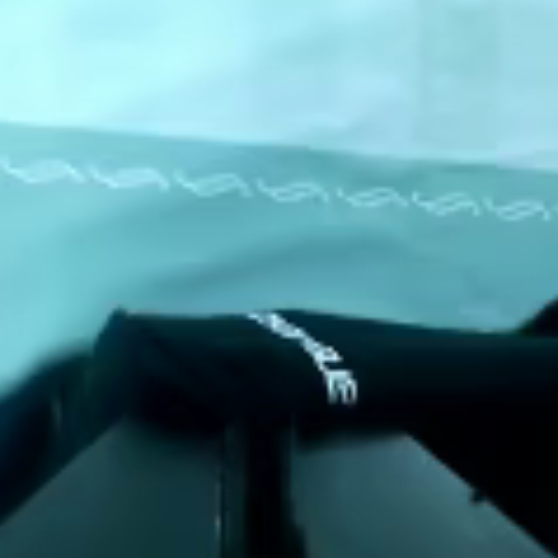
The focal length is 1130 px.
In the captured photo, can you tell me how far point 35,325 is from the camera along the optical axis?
17.14 inches

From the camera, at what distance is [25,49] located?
447 millimetres

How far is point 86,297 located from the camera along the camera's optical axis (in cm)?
44.2

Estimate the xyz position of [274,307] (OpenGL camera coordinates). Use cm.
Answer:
(-0.2, -1.1, -46.3)

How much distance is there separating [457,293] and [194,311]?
4.52 inches

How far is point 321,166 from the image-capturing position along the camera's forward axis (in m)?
0.47

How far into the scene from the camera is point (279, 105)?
0.47 metres

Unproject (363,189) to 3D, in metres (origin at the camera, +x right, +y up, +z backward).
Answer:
(0.036, 0.038, -0.478)

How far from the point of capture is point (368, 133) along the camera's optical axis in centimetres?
48.2

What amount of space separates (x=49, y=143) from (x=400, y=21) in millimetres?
164

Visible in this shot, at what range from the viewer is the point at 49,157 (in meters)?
0.45

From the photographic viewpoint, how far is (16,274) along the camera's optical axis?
17.17 inches

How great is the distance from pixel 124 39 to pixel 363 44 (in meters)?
0.10

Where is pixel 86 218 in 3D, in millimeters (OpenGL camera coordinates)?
(-76, 24, -446)

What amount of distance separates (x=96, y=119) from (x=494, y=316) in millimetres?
189

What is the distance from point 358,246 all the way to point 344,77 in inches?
2.91

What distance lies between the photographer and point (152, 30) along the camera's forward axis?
462mm

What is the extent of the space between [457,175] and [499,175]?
0.02 meters
